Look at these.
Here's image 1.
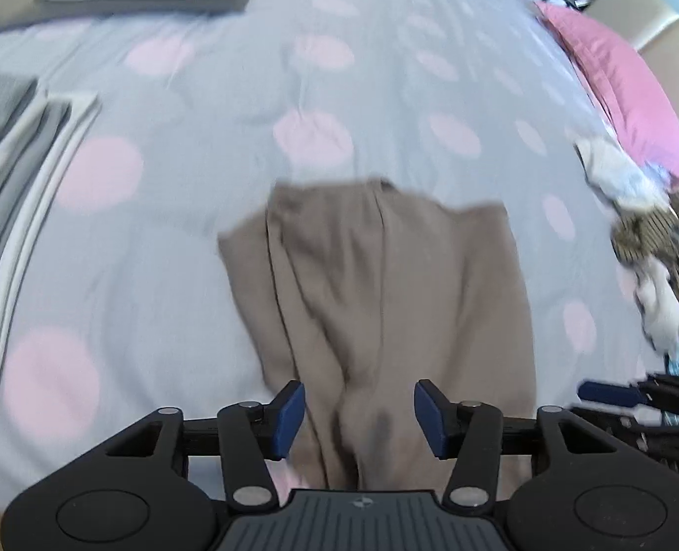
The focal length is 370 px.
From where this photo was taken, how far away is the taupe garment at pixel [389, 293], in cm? 24.2
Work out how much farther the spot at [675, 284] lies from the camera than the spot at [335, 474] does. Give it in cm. 21.4
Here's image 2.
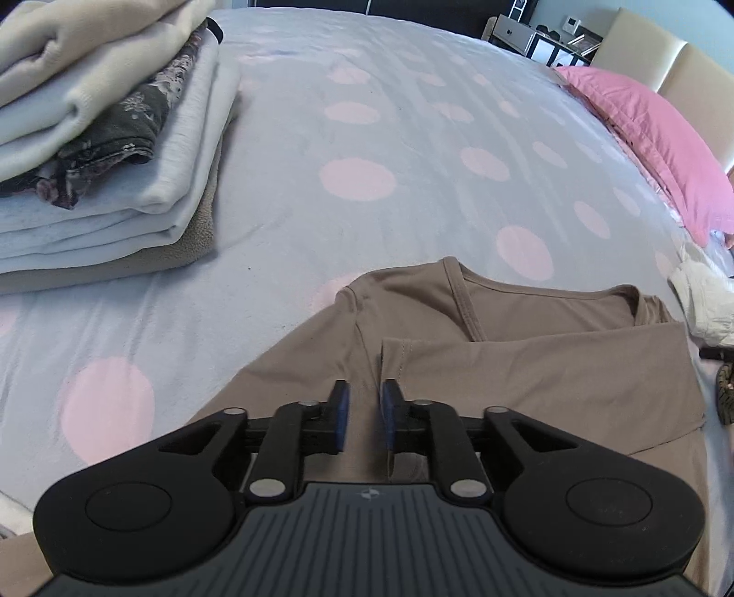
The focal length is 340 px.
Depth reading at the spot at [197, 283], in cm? 21.3
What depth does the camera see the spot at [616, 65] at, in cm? 92.3
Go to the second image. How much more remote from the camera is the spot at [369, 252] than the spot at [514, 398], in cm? 5.4
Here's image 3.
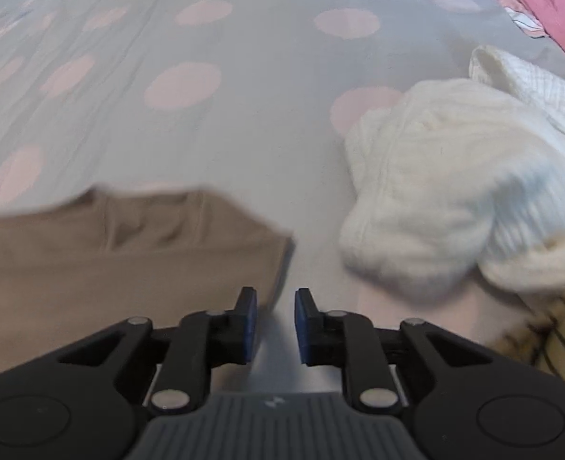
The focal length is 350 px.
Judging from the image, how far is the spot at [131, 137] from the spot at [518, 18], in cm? 49.3
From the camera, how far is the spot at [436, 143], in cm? 16.7
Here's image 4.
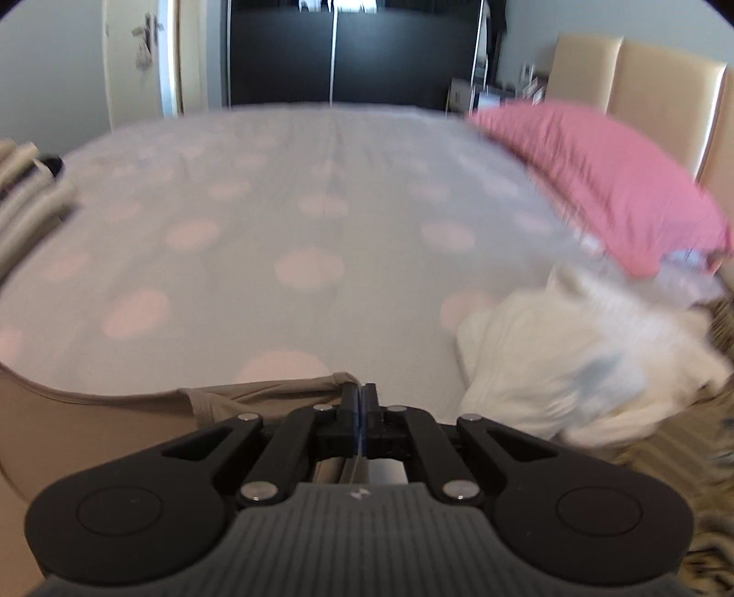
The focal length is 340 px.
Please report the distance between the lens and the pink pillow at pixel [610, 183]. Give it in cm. 47.3
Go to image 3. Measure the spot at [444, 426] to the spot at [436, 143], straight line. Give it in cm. 15.0
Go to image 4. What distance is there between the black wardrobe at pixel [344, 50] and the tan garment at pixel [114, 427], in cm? 219.0
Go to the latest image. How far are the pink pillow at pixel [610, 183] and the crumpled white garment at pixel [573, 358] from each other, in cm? 51.5
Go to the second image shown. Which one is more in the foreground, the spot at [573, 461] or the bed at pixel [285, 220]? spot at [573, 461]
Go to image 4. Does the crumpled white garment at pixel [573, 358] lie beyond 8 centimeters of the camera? Yes.
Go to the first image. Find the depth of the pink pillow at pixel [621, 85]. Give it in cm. 73.4
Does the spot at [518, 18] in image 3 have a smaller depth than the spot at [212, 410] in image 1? No.
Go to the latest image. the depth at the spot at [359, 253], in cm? 37.6
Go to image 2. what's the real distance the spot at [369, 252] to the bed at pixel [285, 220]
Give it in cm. 7.2
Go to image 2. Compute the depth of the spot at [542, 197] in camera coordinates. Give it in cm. 37.7
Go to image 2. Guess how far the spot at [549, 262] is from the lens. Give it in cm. 31.1
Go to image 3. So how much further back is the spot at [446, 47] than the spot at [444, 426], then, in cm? 25.4
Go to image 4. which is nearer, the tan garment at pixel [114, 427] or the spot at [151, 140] tan garment at pixel [114, 427]
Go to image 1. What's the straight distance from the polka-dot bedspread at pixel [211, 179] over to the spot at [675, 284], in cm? 65.6
